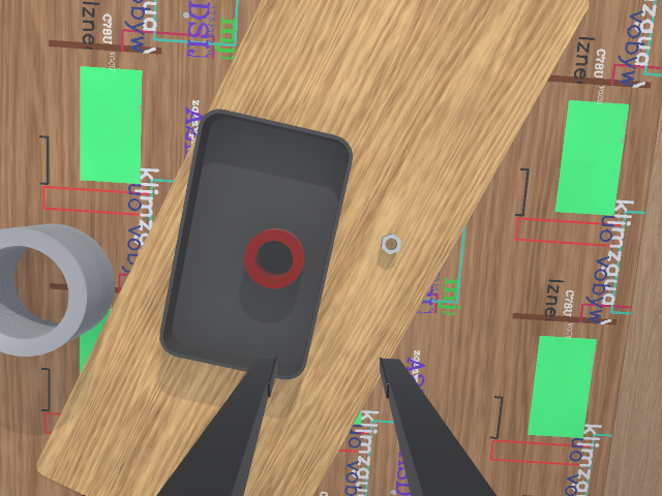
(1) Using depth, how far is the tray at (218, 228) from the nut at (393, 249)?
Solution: roughly 6.1 inches
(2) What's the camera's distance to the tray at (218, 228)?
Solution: It's 15.7 inches away.
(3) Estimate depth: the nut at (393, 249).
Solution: It's roughly 15.7 inches from the lens.
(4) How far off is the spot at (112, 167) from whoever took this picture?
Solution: Around 15.7 inches.
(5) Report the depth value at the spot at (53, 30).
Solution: I'd estimate 15.1 inches.
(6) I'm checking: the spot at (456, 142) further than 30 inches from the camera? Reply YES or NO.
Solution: NO
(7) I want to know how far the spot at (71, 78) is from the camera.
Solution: Maybe 15.3 inches.
